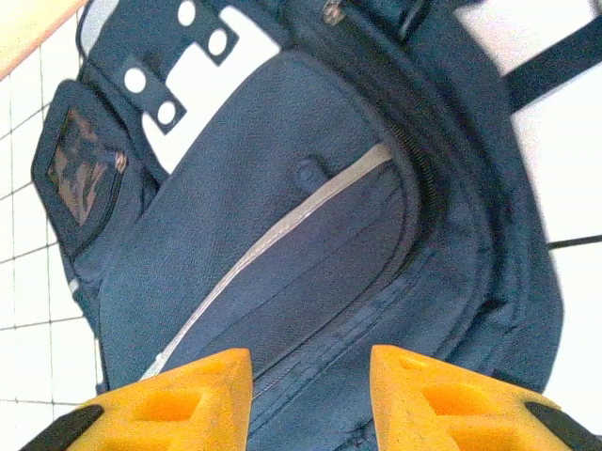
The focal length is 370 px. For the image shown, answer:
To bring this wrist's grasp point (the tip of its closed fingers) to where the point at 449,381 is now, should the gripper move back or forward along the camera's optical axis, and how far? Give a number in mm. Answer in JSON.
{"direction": "back", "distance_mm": 22}

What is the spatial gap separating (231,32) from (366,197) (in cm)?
15.0

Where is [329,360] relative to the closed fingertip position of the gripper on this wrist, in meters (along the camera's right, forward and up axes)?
(0.012, 0.086, -0.029)

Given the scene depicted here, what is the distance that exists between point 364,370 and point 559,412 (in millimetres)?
122

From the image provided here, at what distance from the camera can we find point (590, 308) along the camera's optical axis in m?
0.194

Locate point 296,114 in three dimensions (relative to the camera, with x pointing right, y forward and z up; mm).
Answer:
(-2, 202, 63)

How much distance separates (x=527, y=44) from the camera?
0.711 feet

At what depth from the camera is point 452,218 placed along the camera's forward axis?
7.00 inches

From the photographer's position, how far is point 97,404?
0.065m

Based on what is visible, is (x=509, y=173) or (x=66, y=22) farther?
(x=66, y=22)

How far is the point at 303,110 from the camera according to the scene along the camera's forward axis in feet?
0.656

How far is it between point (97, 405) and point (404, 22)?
22.3 centimetres

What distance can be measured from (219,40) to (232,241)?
134mm

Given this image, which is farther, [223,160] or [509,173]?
[223,160]

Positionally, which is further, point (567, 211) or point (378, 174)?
point (567, 211)

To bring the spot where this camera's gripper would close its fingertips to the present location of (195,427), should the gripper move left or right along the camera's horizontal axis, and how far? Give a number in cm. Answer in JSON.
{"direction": "left", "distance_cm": 1.9}

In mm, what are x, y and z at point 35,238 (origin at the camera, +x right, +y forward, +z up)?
(-370, 513, -12)

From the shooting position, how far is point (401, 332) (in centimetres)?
17.6

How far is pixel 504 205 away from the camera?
189 mm

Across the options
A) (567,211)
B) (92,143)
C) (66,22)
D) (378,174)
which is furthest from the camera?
(66,22)

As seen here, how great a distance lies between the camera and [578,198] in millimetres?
200

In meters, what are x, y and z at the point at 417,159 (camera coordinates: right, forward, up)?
(0.056, 0.179, 0.034)

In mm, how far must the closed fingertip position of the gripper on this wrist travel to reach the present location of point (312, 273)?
90

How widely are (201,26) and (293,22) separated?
67mm

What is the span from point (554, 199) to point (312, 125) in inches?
5.55

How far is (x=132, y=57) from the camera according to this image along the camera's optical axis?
27.9 centimetres

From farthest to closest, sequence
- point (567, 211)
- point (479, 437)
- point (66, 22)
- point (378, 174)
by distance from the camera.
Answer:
point (66, 22), point (567, 211), point (378, 174), point (479, 437)
